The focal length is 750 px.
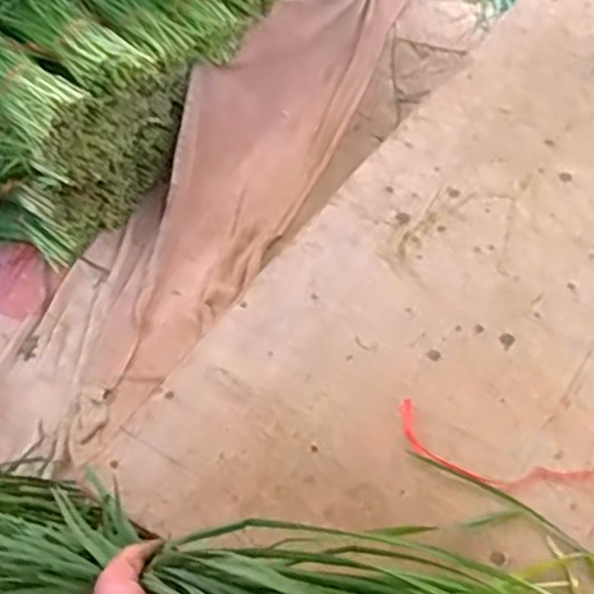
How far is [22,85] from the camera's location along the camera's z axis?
1.177 m

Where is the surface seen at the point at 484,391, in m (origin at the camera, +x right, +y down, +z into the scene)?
(0.162, 0.084, 0.640)

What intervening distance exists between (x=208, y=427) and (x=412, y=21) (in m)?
1.445

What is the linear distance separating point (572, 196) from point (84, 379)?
28.78 inches

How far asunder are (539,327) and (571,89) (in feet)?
1.241

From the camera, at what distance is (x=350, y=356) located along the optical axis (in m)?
0.670

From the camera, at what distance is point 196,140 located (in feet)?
4.595

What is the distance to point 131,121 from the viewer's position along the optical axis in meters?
1.309

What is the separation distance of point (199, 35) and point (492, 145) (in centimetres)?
65.7

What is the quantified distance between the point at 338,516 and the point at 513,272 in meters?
0.315

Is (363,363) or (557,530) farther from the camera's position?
(363,363)

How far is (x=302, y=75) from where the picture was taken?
1.574m

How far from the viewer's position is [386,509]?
1.845ft

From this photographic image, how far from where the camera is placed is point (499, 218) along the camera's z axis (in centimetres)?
79.2

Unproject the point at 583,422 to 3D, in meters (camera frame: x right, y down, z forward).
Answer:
(0.238, 0.107, 0.613)

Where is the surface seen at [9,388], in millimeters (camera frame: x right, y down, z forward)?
(-438, 145, 1144)

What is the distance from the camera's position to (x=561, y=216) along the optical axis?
0.792 metres

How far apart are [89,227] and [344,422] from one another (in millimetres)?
855

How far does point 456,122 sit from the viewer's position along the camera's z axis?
2.982 ft
